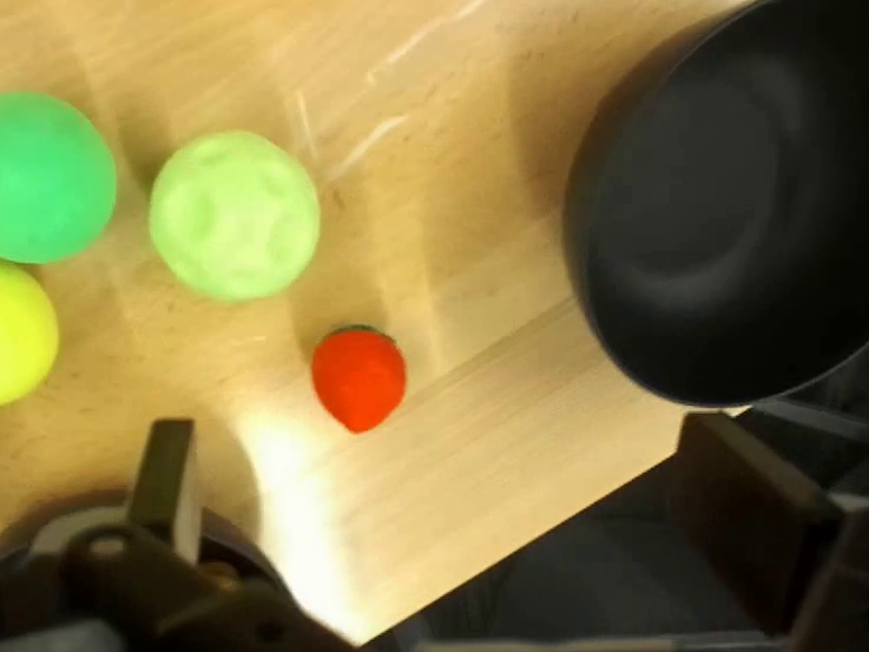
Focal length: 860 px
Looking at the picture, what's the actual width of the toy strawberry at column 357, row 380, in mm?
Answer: 41 mm wide.
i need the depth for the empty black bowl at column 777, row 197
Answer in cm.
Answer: That's 39.6 cm.
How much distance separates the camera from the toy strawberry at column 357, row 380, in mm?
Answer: About 374 mm.
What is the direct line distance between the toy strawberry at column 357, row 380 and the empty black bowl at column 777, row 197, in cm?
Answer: About 21.3 cm.
